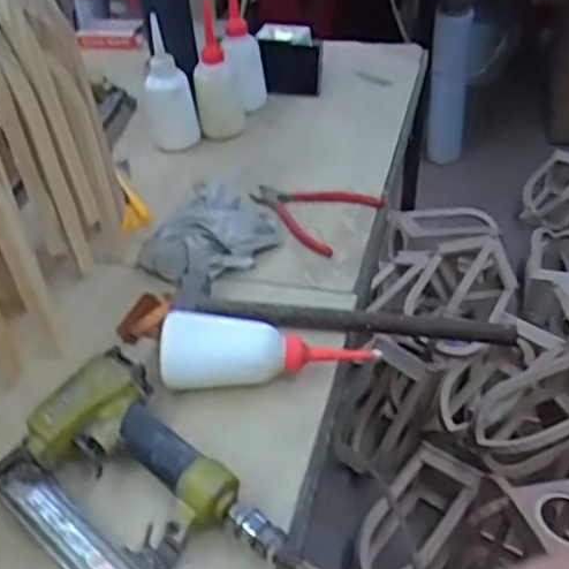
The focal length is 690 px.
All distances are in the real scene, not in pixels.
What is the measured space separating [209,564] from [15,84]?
42.6 centimetres

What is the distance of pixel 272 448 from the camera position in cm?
55.7

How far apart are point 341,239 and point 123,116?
1.572 feet

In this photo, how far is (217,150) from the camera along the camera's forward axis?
0.959 metres

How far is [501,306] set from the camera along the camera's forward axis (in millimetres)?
1307

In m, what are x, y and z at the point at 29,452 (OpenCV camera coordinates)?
(-0.194, 0.127, 0.524)

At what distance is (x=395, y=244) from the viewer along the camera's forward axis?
5.360 ft

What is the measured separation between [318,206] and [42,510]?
0.439 meters

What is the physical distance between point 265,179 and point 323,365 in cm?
48.6

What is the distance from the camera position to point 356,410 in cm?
147.1

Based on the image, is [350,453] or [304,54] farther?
[350,453]

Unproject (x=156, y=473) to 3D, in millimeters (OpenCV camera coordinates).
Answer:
(-95, 141, 514)

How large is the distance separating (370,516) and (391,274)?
19.45 inches

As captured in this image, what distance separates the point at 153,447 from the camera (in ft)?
1.702

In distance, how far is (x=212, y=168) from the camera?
3.156 ft

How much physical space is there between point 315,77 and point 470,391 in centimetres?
66.8

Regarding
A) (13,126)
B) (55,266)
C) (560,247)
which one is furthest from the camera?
(560,247)

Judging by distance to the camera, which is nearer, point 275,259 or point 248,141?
point 275,259

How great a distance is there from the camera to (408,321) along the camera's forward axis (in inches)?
24.09

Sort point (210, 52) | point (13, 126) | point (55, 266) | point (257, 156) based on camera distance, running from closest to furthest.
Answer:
point (13, 126), point (55, 266), point (210, 52), point (257, 156)

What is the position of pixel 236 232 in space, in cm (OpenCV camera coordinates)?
(-5.0, -5.5, 72.3)

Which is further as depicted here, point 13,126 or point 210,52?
point 210,52

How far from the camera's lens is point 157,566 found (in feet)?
1.526
